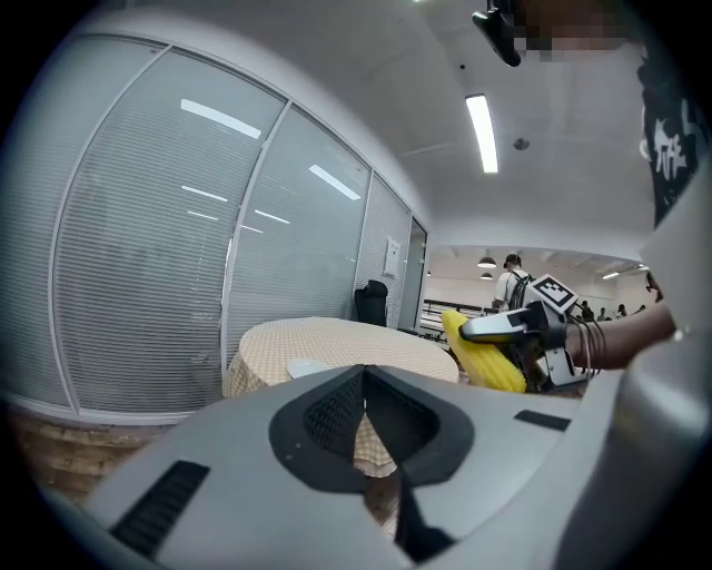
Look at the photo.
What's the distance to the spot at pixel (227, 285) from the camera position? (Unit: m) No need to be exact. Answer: 0.83 m
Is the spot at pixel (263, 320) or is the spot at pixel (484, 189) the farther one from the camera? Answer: the spot at pixel (484, 189)
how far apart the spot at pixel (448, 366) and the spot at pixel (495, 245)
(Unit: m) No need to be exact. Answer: 3.00 m
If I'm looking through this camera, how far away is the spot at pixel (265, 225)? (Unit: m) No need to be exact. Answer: 0.96 m
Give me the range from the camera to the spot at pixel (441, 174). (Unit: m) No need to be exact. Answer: 2.79 m
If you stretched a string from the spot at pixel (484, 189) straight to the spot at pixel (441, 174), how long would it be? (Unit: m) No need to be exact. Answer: 0.92 m
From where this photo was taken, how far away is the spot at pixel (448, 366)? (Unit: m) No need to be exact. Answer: 0.59 m
